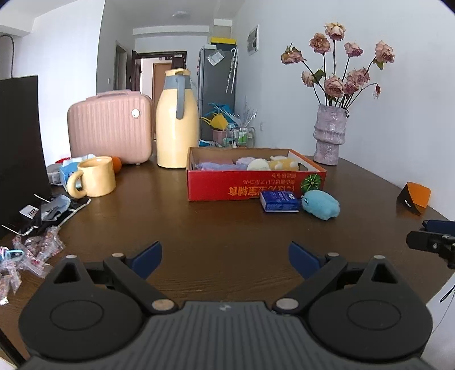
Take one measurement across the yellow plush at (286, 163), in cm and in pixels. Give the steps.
Actual size ≈ 8.6 cm
Endpoints: (268, 162), (298, 164)
Size in pixels = √((298 - 268)² + (164 - 162)²) = 30 px
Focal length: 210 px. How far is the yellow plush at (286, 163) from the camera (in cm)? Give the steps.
Distance = focal length × actual size / size in pixels = 210 × 8.6 / 30 = 60.2 cm
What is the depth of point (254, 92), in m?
2.228
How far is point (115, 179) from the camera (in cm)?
54.8
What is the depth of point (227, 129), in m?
2.460
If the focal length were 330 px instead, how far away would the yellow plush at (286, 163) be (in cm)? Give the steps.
Distance = focal length × actual size / size in pixels = 330 × 8.6 / 30 = 94.6 cm
